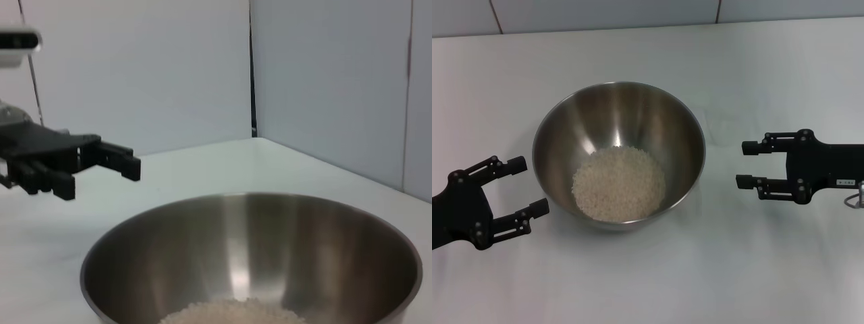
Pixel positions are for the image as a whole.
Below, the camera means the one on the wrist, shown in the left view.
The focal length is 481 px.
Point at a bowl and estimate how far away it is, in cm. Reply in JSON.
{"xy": [250, 232], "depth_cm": 43.2}
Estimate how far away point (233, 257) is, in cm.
42.9
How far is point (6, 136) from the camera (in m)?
0.448
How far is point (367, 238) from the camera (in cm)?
36.2
